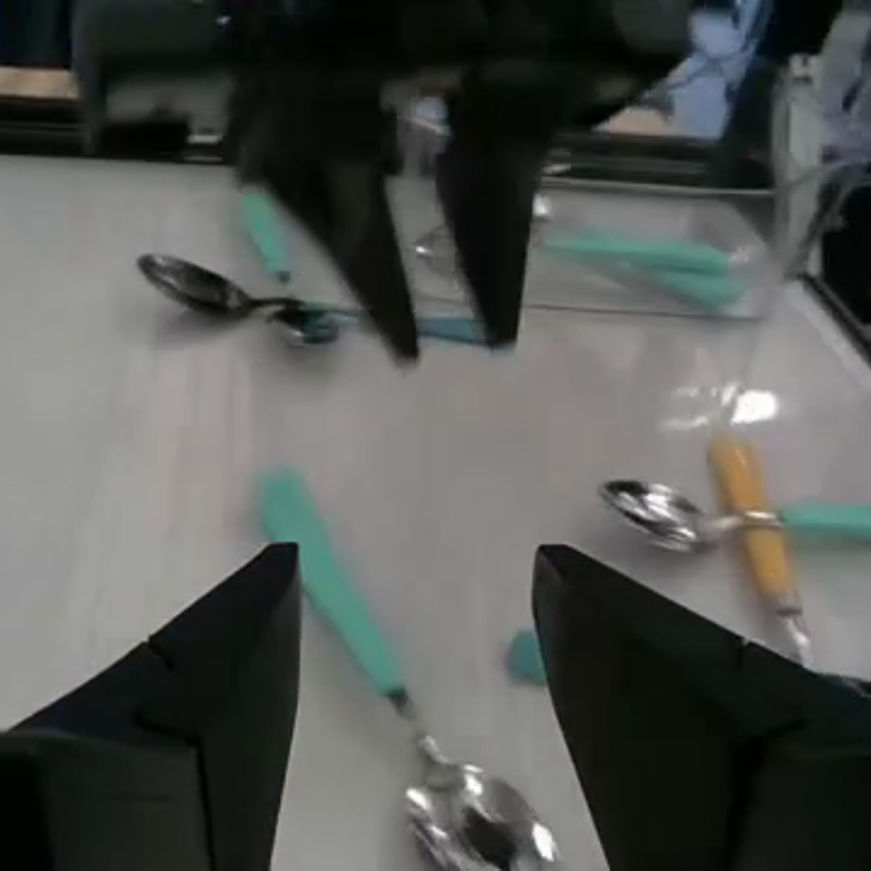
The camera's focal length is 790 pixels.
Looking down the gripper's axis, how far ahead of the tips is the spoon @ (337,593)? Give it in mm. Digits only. 166
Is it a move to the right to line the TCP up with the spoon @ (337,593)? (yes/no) No
